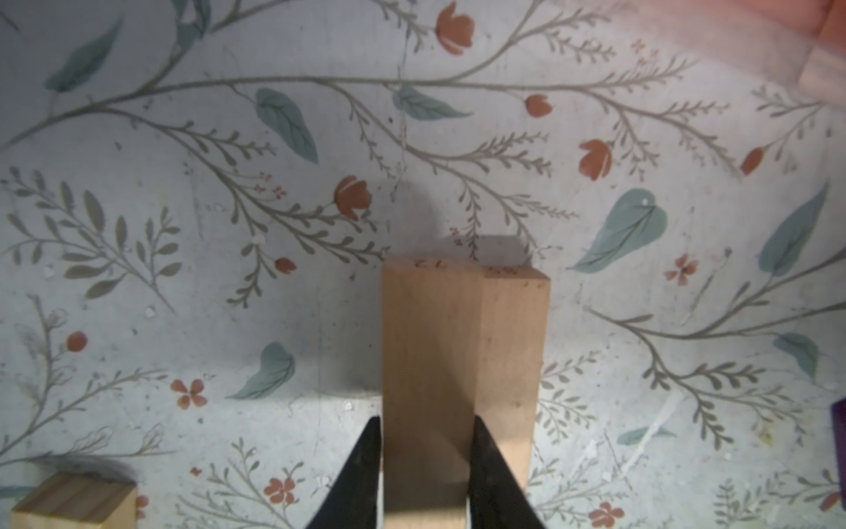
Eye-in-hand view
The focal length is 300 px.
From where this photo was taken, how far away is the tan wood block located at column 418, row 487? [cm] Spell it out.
eight centimetres
